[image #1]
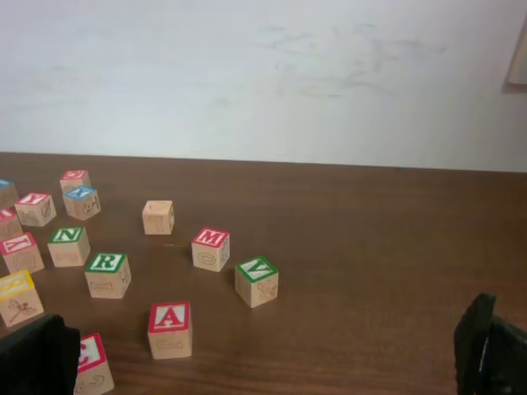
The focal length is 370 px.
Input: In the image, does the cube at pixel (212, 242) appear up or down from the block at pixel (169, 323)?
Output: up
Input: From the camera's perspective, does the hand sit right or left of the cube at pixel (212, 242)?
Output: right
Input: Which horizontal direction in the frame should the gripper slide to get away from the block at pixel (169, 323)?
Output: right
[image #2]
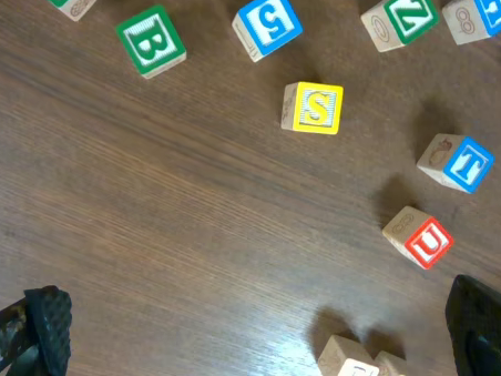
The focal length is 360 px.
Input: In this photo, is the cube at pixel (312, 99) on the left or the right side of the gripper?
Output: right
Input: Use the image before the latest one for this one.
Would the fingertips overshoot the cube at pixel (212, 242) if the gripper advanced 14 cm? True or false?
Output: false
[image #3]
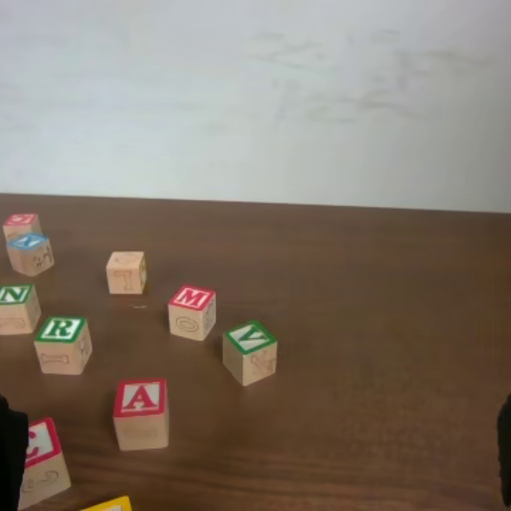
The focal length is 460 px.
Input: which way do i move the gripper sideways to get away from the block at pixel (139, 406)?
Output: right
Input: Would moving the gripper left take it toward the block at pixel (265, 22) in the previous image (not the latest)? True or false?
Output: false
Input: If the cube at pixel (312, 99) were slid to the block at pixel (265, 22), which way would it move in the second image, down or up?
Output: up
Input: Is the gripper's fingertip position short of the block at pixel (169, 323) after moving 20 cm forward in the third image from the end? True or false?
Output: false
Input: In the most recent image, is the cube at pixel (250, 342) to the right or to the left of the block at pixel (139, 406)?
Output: right
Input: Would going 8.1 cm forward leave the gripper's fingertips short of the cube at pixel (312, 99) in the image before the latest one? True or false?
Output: true
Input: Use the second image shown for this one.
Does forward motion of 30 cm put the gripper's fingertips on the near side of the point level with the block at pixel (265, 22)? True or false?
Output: false
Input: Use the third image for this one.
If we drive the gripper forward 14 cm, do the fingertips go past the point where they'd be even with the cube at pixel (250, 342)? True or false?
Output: false
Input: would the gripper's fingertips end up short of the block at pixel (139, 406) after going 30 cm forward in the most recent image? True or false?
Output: false
